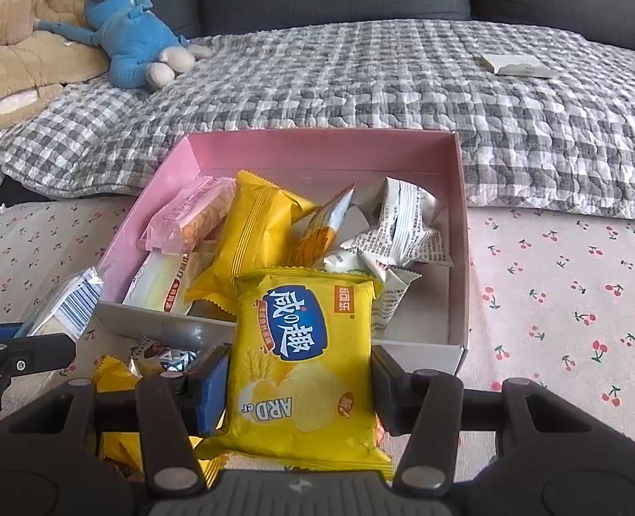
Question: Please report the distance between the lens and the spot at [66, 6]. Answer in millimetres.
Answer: 732mm

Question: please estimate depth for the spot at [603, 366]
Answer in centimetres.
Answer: 22.7cm

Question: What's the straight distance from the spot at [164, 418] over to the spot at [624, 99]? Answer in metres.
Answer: 0.525m

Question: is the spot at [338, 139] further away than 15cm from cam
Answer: Yes

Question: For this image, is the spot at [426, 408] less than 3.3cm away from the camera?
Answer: No

